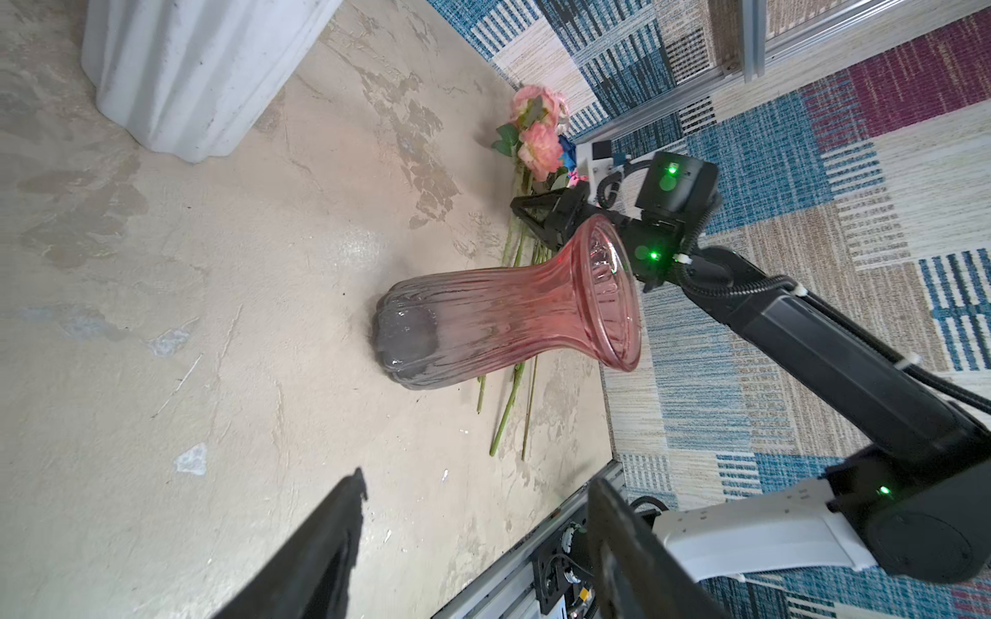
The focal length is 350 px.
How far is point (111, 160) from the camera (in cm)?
21.1
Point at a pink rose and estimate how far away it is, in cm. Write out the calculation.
Position in the image: (542, 151)
Endpoints: (523, 162), (557, 138)
Apparent size = √((557 - 523)² + (162 - 138)²) = 42 px
Actual size ≈ 7.0 cm
Depth = focal length · actual size / apparent size = 350 · 7.0 / 42 = 58.3 cm
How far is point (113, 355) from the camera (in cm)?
19.5
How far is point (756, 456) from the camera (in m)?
0.64
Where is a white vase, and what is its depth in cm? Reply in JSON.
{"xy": [187, 65], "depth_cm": 17.1}
